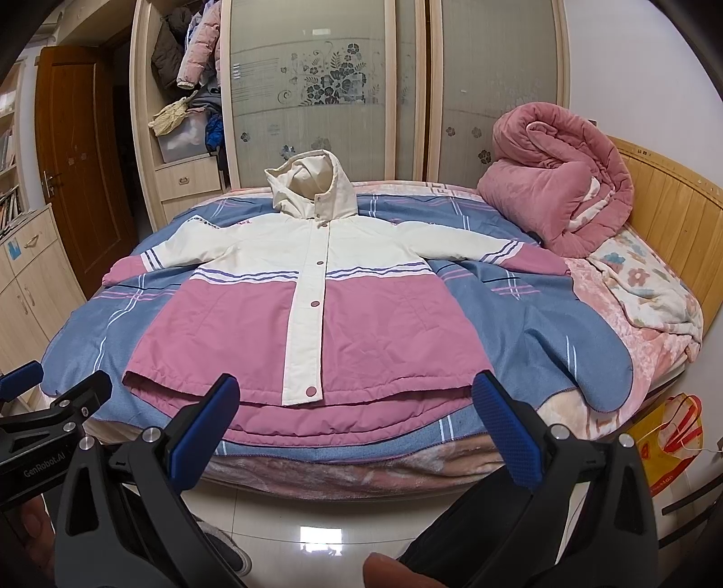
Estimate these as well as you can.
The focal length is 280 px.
Please determine whether the point at (181, 244) is closer to the camera than the point at (558, 138). True or false?
Answer:
True.
Please determine whether the point at (355, 99) is closer to the camera than the point at (174, 242). True or false?
Answer:
False.
Please determine whether the point at (562, 203) is closer to the camera than the point at (454, 284). True or false?
Answer:
False.
